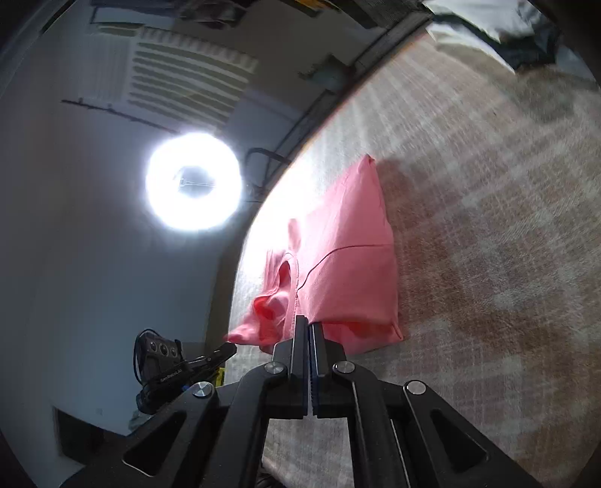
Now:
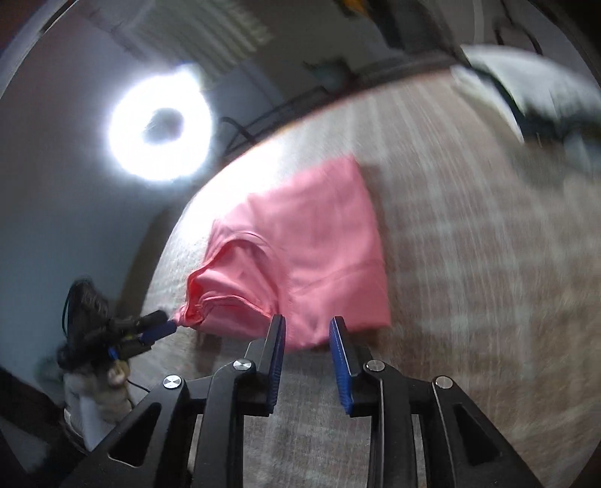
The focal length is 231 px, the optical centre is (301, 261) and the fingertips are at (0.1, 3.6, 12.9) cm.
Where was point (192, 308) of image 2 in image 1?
[260, 334]
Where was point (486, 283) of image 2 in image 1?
[522, 247]
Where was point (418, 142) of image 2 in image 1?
[423, 117]
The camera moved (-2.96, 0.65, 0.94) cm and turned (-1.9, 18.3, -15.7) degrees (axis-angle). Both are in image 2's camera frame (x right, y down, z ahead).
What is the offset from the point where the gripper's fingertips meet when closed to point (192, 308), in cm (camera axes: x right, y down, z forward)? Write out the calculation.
Same point in image 1: (260, 334)
Lens distortion: too large to triangulate
Depth by eye ≈ 24.1 cm
Right of the camera ≈ -12.6 cm
Down from the camera ≈ 5.4 cm
From the fingertips = (right, down, depth) - fingertips = (-12.6, 5.4, 24.1) - (0.1, 3.6, 12.9) = (-12.7, 1.8, 11.2) cm
Is that point where the fingertips would close? no
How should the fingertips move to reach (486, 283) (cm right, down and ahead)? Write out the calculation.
Same point in image 1: (522, 247)
Lens distortion: too large to triangulate
Depth by eye ≈ 12.3 cm
Right of the camera ≈ 12.9 cm
Down from the camera ≈ 1.5 cm
From the fingertips = (right, down, depth) - fingertips = (12.9, 1.5, 12.3) - (0.1, 3.6, 12.9) = (12.8, -2.1, -0.6) cm
Is that point where the fingertips would close? no
